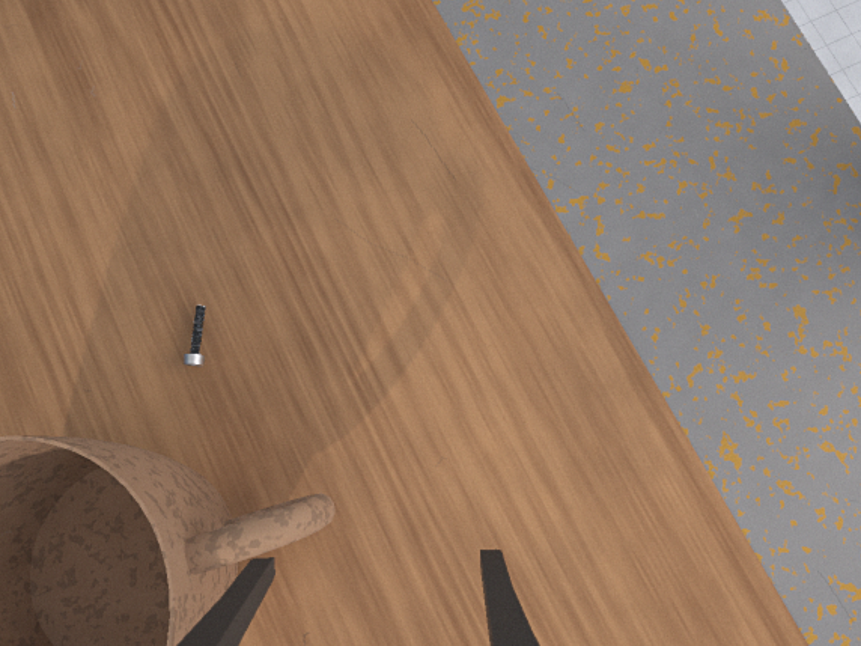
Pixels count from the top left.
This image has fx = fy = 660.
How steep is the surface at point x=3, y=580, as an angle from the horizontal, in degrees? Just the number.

79

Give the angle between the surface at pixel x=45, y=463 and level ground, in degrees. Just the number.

82

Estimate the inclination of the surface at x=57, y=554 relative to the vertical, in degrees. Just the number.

90

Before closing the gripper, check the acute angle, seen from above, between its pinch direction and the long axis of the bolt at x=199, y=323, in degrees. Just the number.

85

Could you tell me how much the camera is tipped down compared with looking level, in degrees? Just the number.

81

